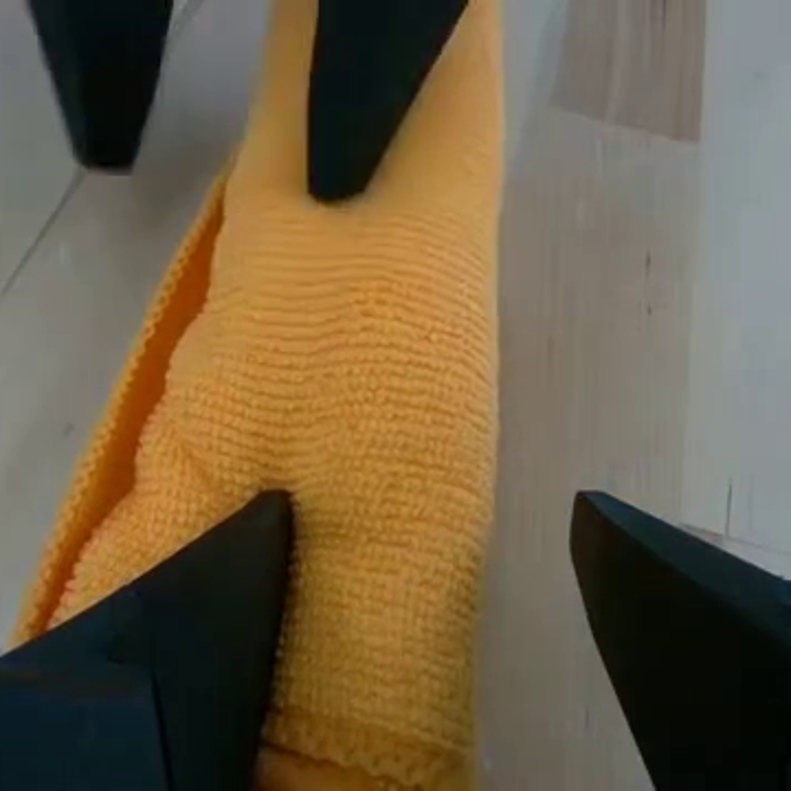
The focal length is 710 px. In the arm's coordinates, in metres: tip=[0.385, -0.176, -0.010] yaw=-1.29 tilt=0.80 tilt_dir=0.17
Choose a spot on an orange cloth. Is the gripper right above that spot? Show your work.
Orange cloth: at (306, 385)
Going straight down, the gripper lands at: (425, 526)
Gap right in the image ≈ -0.019 m
Gap up in the image ≈ 0.018 m
Image right, in the arm's axes = (cos(yaw), sin(yaw)) = (cos(-1.29), sin(-1.29)) = (0.277, -0.961)
Image up, in the arm's axes = (-sin(yaw), cos(yaw)) = (0.961, 0.277)
Move = gap right × image right + gap up × image up = -0.019 × (0.277, -0.961) + 0.018 × (0.961, 0.277) = (0.012, 0.023) m
New position = tip + move = (0.385, -0.176) + (0.012, 0.023) = (0.397, -0.153) m
Distance to move = √(0.012² + 0.023²) = 0.026 m
Lined up (within 0.02 m)? 0.026 ≥ 0.02, so no
